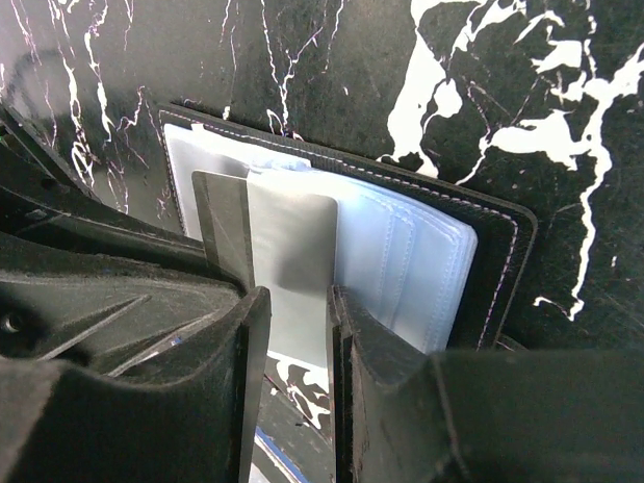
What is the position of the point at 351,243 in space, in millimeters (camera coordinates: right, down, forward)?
(9, 1, 133)

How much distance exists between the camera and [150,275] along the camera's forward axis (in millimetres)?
148

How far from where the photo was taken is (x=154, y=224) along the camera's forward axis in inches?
9.57

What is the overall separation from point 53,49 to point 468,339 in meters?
0.262

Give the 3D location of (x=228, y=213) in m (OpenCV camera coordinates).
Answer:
(-0.035, -0.010, 0.152)

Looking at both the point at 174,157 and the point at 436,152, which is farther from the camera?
the point at 174,157

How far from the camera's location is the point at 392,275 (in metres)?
0.127

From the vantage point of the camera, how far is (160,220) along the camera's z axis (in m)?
0.236

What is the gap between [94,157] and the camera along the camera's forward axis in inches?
10.22

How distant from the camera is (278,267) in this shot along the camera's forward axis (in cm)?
15.5

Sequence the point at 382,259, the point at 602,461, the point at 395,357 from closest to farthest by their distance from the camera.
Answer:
the point at 602,461 → the point at 395,357 → the point at 382,259

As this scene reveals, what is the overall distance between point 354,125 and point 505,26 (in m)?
0.047

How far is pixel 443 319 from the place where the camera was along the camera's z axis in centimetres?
11.9

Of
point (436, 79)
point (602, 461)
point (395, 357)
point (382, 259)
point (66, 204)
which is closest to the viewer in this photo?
point (602, 461)

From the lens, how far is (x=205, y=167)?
16.6 centimetres

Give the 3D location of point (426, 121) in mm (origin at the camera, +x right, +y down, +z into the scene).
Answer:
(27, -31, 107)

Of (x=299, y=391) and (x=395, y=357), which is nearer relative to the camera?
(x=395, y=357)

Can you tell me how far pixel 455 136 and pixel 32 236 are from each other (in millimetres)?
149

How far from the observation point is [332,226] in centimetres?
13.2

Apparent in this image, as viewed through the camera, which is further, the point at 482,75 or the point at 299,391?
the point at 299,391

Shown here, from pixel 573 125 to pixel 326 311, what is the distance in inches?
4.03

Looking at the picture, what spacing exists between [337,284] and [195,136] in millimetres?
82

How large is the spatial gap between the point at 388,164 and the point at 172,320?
0.337ft
